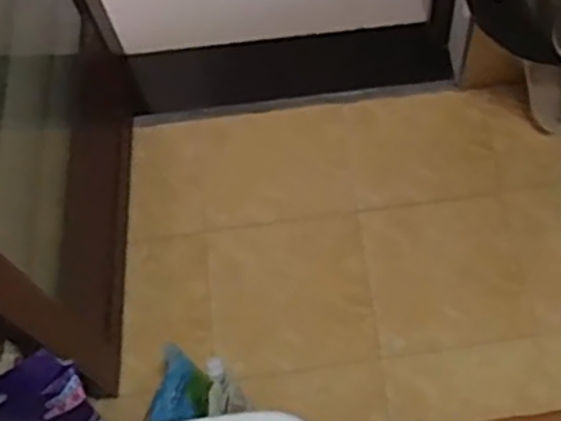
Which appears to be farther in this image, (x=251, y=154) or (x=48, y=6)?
(x=251, y=154)

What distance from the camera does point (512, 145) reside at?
163.3 centimetres

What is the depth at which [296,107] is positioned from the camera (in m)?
1.706

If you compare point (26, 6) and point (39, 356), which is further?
point (26, 6)

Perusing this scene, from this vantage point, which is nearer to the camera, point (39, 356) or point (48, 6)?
point (39, 356)

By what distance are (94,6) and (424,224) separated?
0.733 meters

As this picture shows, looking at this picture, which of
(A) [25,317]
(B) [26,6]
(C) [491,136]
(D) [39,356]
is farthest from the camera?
(C) [491,136]

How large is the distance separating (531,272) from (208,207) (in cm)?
65.4

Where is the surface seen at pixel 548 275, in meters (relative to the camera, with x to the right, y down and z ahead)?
(0.516, 0.125, 1.447)

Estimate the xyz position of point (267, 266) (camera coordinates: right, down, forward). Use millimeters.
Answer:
(-21, 108, 1515)

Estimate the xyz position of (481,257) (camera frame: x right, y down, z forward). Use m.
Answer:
(0.395, 0.093, 1.487)

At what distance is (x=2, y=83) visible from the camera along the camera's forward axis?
1.489 m

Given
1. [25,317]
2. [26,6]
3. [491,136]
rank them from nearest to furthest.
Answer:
[25,317]
[26,6]
[491,136]

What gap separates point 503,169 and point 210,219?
62.9 cm

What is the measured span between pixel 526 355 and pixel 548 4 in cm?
61.9

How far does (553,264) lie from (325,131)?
55.1cm

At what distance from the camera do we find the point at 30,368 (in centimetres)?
113.3

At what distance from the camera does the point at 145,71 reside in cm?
177.3

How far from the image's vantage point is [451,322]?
56.63 inches

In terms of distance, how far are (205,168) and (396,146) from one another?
1.332ft

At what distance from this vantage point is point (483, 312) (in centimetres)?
143.7

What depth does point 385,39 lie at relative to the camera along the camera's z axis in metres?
1.717

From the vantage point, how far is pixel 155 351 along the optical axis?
1463 mm
